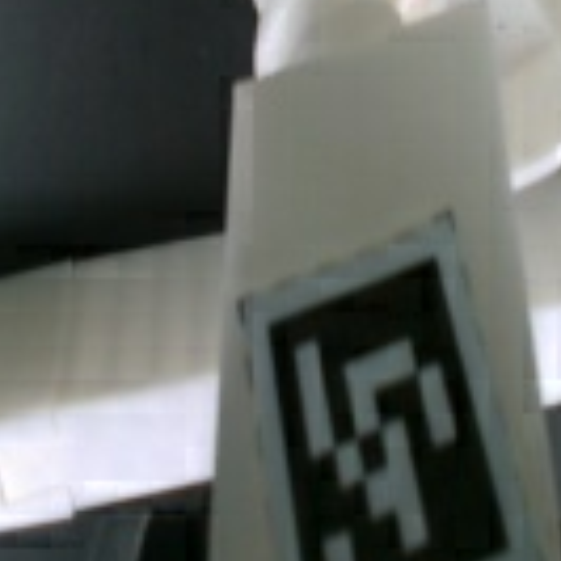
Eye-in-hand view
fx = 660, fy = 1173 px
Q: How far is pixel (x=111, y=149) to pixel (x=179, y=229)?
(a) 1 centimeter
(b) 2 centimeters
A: (b) 2 centimeters
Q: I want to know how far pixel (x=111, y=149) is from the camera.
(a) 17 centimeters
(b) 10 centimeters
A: (a) 17 centimeters
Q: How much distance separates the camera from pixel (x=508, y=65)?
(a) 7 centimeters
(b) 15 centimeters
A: (b) 15 centimeters
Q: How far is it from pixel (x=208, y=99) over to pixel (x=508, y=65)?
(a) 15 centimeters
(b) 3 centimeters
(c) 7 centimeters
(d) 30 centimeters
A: (c) 7 centimeters
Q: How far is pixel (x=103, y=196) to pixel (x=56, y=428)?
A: 3 centimeters.
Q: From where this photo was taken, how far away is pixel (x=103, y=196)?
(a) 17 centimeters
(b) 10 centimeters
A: (a) 17 centimeters
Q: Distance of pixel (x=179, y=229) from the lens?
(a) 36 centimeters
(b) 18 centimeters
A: (b) 18 centimeters
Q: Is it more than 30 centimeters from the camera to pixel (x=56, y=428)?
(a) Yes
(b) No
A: (b) No
